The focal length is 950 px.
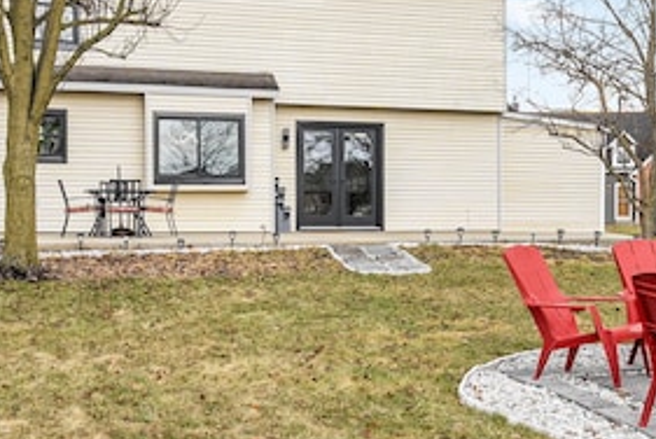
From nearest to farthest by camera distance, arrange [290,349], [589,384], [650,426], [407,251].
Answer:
[650,426] → [589,384] → [290,349] → [407,251]

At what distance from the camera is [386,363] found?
8176mm

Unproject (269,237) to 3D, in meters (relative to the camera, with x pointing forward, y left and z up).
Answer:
(18.46, 1.10, -0.34)

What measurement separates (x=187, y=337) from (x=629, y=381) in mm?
4286

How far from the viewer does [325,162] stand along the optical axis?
19683 mm

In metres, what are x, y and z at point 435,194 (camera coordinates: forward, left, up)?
(20.09, -2.31, 0.52)

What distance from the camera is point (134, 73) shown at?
60.0 ft

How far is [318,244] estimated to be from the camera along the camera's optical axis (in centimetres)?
1773

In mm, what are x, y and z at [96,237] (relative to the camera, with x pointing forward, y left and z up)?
(17303, 4079, -315)

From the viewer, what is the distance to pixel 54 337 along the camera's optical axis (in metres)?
9.48

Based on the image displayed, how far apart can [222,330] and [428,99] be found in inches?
442

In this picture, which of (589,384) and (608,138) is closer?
(589,384)

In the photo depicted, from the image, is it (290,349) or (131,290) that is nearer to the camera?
(290,349)

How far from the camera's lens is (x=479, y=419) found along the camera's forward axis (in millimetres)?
6342

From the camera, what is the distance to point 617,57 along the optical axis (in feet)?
65.7

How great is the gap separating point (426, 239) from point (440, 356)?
10466mm

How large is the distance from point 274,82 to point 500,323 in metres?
9.91

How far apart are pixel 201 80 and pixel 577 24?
26.5ft

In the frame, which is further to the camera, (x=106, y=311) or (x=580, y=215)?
(x=580, y=215)

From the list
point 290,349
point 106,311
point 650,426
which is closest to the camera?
point 650,426

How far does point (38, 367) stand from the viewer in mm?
8233

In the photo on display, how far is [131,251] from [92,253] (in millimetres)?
627

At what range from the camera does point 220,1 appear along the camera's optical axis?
19081mm
